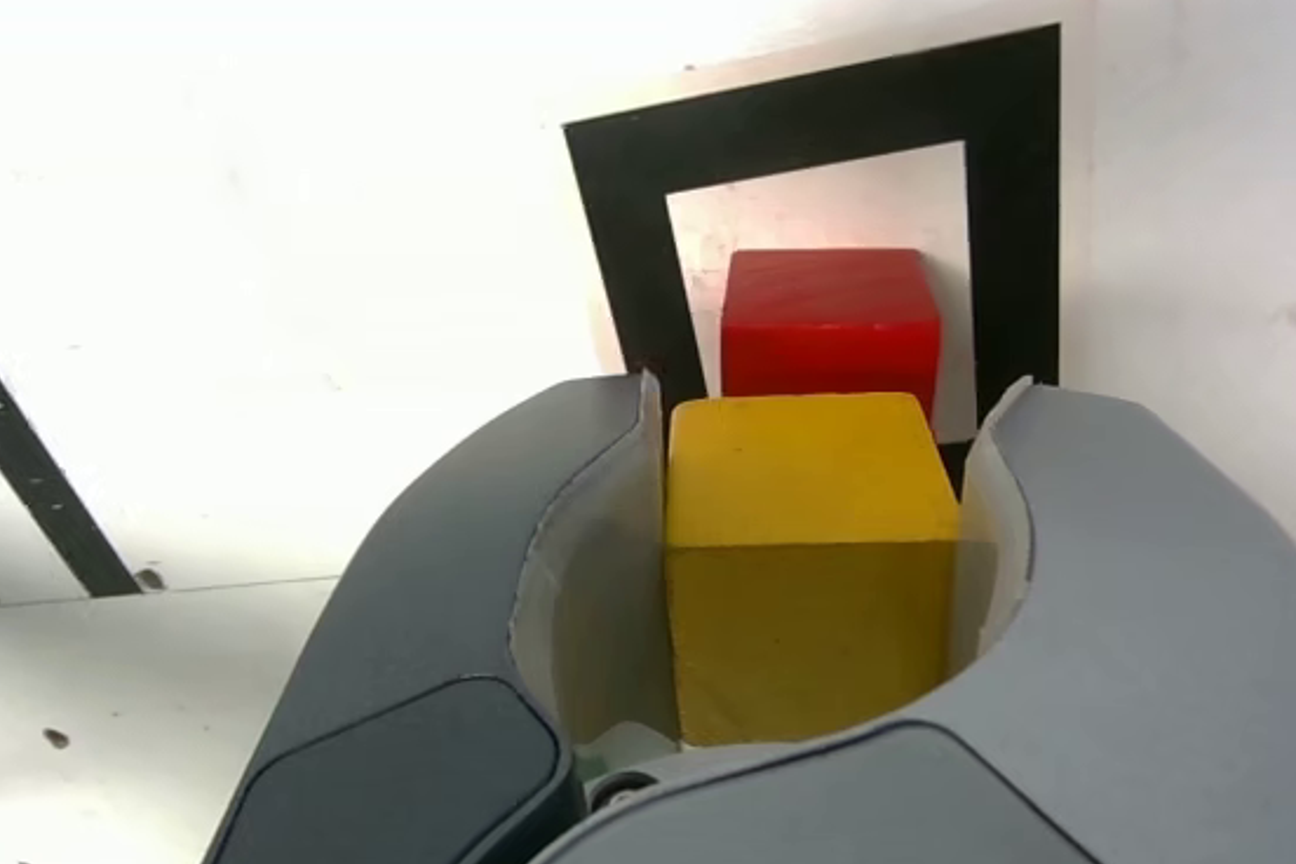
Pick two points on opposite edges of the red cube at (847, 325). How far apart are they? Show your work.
True size ≈ 4.0 cm
Edge pixels: (723, 310), (939, 337)
Size in pixels = √((939 − 723)² + (337 − 310)²) = 218 px
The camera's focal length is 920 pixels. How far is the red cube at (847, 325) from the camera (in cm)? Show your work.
Distance from the camera = focal length × true size / size in pixels = 920 × 4.0 / 218 = 16.9 cm
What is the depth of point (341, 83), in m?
0.192
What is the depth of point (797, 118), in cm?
18.4
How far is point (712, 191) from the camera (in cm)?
19.4
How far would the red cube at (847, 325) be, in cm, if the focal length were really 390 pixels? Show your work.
Distance from the camera = focal length × true size / size in pixels = 390 × 4.0 / 218 = 7.2 cm
